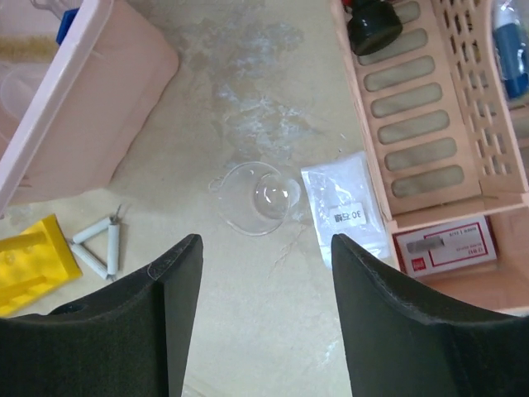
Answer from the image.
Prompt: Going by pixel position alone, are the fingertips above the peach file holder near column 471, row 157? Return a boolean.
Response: False

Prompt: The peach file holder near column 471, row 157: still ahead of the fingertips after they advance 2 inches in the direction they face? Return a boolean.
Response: True

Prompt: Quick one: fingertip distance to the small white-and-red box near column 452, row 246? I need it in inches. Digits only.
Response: 8.0

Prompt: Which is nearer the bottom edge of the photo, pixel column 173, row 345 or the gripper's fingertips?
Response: Pixel column 173, row 345

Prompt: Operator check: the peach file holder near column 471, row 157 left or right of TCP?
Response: right

